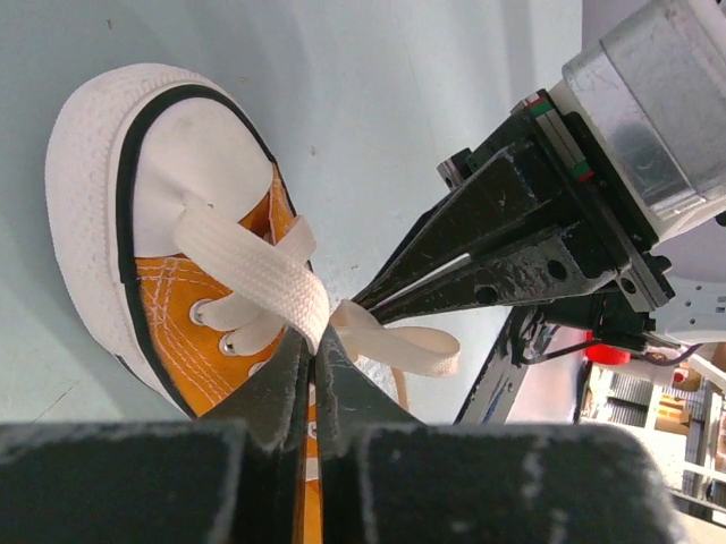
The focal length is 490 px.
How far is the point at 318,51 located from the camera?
237 millimetres

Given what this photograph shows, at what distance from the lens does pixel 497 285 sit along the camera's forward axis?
191 millimetres

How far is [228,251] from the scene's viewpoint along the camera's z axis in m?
0.105

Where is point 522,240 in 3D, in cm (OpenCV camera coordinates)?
(5.6, -1.1, 17.9)

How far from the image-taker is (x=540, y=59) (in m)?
0.532

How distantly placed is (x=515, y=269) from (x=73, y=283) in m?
0.144

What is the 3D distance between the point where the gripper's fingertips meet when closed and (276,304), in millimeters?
42

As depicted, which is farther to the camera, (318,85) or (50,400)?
(318,85)

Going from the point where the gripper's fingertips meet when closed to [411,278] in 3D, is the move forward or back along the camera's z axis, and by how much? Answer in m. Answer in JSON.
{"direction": "forward", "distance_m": 0.061}

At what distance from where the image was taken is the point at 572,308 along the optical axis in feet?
2.062

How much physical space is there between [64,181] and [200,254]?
0.138ft

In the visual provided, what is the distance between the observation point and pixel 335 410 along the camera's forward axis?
3.18 inches

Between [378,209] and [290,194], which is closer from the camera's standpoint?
[290,194]

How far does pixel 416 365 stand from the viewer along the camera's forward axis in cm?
16.4

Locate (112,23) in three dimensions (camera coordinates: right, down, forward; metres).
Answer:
(-0.082, -0.082, 0.152)

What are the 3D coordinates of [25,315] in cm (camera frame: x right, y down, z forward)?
(-10.5, 1.4, 14.2)

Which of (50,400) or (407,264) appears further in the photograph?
(407,264)

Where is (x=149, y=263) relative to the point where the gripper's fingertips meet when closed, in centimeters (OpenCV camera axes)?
(-4.2, -2.0, -2.1)

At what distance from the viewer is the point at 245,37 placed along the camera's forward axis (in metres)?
0.199

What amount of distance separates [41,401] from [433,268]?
0.151 metres

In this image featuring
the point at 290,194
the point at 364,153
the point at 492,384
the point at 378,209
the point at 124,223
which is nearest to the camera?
the point at 124,223

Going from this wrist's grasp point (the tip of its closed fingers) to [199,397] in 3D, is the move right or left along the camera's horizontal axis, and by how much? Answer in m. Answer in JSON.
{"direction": "left", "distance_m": 0.037}

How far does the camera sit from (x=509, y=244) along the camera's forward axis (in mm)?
184

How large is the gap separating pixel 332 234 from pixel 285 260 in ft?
0.527

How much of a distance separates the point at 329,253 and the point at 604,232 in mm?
145

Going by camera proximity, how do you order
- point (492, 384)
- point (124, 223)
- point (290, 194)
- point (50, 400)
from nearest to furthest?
point (124, 223) → point (50, 400) → point (290, 194) → point (492, 384)

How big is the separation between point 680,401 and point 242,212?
4.534 m
